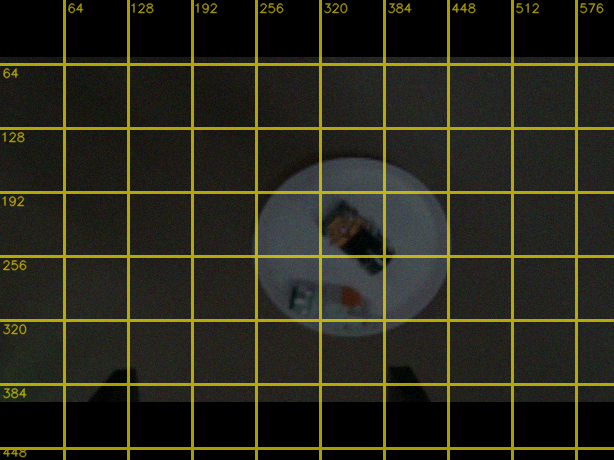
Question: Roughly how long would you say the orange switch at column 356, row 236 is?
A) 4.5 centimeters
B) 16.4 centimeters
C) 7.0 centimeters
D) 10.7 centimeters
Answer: C)

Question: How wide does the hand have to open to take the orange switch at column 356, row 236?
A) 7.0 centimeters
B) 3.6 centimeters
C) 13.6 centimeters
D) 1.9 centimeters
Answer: B)

